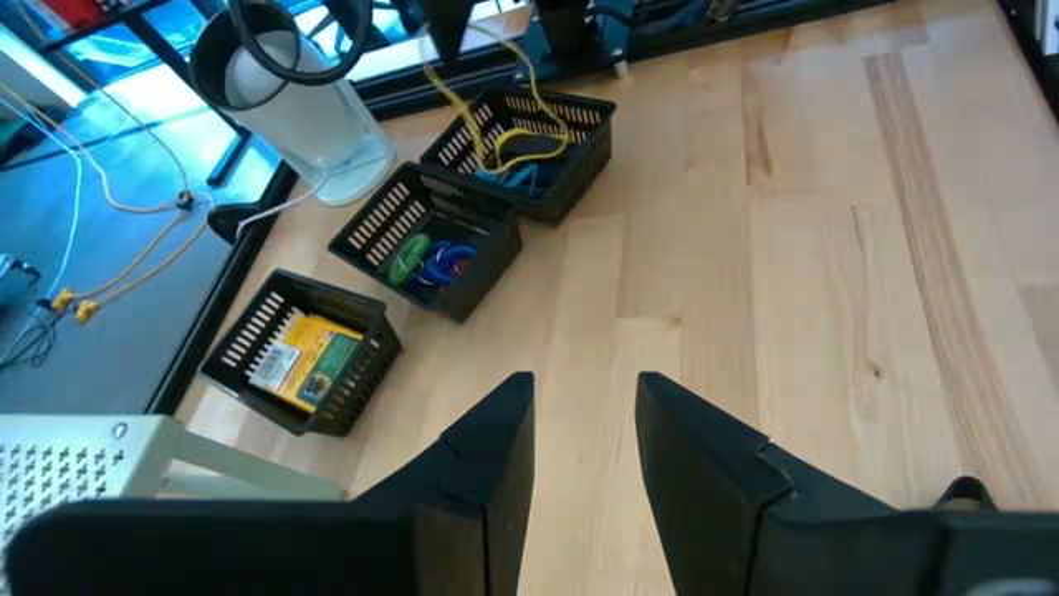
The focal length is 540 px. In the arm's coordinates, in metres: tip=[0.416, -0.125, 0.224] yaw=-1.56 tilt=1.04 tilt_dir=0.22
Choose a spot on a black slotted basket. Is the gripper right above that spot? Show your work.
Black slotted basket: at (424, 201)
Spot straight below the gripper: (699, 592)
Error right in the picture ~ -0.197 m
Error up in the picture ~ 0.348 m
Picture right, in the arm's axes = (cos(yaw), sin(yaw)) = (cos(-1.56), sin(-1.56)) = (0.011, -1.000)
Picture up, in the arm's axes = (-sin(yaw), cos(yaw)) = (1.000, 0.011)
Move = error right * picture right + error up * picture up = -0.197 * (0.011, -1.000) + 0.348 * (1.000, 0.011) = (0.346, 0.201) m
Target = tip + move = (0.416, -0.125) + (0.346, 0.201) = (0.762, 0.076) m
Distance to move = sqrt(0.346**2 + 0.201**2) = 0.400 m
Lined up (within 0.02 m)? 0.400 >= 0.02, so no
